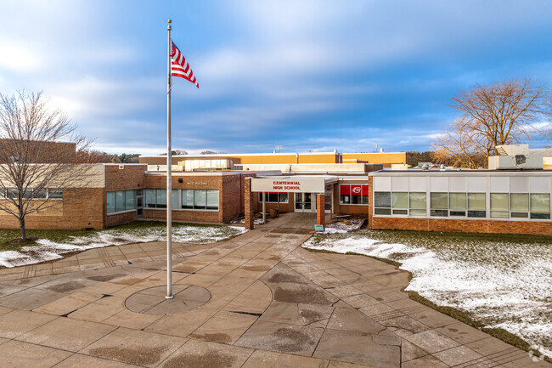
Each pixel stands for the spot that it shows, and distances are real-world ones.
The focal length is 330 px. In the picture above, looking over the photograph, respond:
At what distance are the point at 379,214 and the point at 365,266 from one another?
10.2 meters

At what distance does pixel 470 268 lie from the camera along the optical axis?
14258mm

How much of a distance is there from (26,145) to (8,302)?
1280 cm

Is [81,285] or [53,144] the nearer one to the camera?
[81,285]

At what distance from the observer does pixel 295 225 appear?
1062 inches

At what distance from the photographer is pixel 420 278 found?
13.4 m

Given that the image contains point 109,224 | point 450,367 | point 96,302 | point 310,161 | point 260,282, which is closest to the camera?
point 450,367

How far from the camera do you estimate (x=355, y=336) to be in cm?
859

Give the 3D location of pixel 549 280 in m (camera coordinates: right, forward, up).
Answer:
(10.39, 12.52, -3.67)

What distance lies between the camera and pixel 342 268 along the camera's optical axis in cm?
1502

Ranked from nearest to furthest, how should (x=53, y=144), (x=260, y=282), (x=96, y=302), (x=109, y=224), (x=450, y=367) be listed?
(x=450, y=367) < (x=96, y=302) < (x=260, y=282) < (x=53, y=144) < (x=109, y=224)

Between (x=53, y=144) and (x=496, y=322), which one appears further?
(x=53, y=144)

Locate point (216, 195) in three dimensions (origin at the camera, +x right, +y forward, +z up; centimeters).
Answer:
(-517, 2847, -95)

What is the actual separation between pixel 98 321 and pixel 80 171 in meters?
17.4

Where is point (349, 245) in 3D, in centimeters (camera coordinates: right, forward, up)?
(440, 1975, -366)

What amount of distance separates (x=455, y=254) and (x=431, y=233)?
6.44 meters

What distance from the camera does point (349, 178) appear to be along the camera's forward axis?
3234 cm

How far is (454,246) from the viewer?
18.8m

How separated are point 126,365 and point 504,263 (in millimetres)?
15691

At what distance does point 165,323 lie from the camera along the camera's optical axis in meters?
9.34

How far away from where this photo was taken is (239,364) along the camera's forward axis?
730cm

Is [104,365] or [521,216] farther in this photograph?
[521,216]

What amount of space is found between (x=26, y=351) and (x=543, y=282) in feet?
54.3
